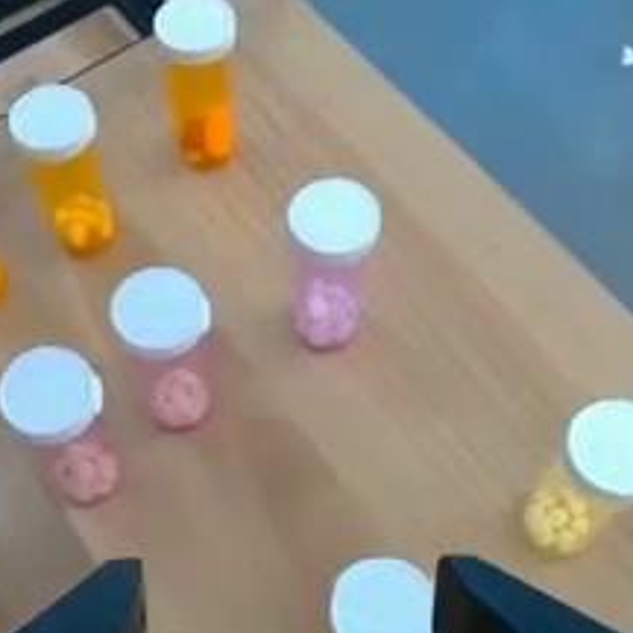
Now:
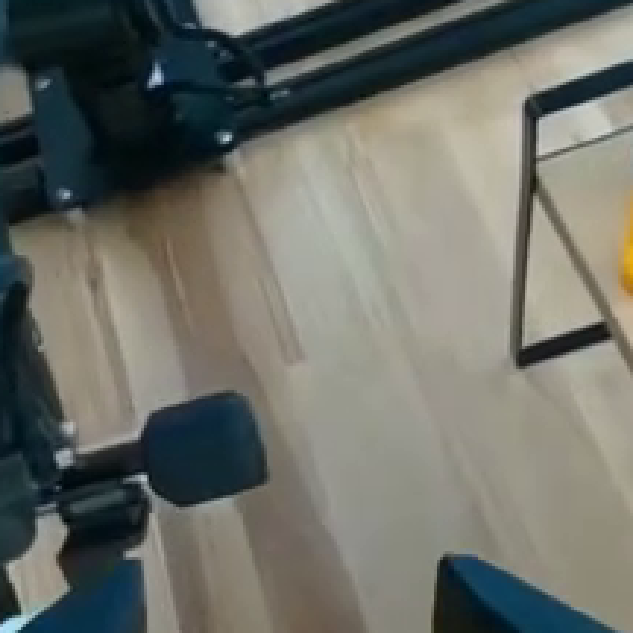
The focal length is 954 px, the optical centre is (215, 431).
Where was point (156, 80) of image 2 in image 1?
out of view
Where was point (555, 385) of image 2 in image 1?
hidden
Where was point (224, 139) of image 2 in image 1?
out of view
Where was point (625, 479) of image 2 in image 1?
hidden
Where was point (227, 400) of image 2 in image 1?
moved
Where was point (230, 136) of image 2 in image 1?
out of view
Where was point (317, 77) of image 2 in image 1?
out of view
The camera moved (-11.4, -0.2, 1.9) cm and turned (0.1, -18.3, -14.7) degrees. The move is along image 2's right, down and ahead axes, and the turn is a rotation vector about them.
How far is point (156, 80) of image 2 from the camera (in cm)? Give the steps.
Match in image 1: out of view, so can't triangulate
Depth ≈ 58.1 cm
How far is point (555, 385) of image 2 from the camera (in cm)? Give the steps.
Match in image 1: hidden, so can't triangulate
Depth ≈ 48.5 cm
